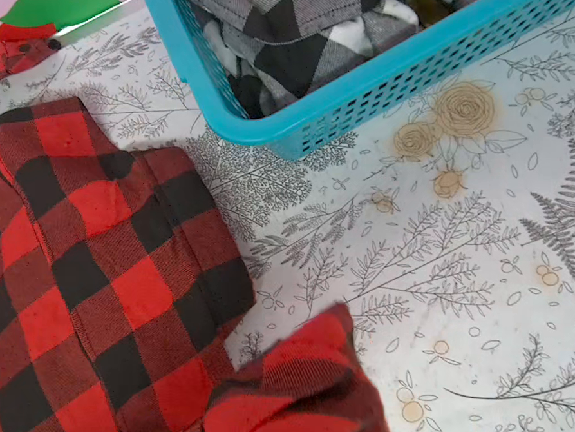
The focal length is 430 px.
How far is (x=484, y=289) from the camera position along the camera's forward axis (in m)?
0.300

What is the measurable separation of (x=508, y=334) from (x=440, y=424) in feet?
0.224

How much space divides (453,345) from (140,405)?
0.211m

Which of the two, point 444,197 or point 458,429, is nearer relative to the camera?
point 458,429

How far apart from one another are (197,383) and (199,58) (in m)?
0.197

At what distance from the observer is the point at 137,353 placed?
0.289 m

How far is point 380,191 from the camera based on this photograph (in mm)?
332

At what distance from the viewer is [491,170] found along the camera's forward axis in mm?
327

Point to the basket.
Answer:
[423, 77]

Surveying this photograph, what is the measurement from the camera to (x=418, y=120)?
34.7 cm

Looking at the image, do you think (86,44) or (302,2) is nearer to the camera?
(302,2)

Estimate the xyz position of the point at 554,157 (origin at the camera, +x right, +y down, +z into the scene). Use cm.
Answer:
(17.9, -3.6, 32.4)

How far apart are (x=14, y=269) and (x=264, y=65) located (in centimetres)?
25.4

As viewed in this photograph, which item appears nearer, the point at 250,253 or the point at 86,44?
the point at 250,253

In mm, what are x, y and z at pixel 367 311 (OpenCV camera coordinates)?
(53, 62, 304)

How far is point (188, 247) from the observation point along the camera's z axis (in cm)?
31.2

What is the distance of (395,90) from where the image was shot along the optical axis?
1.020 feet

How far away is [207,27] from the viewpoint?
0.318 metres
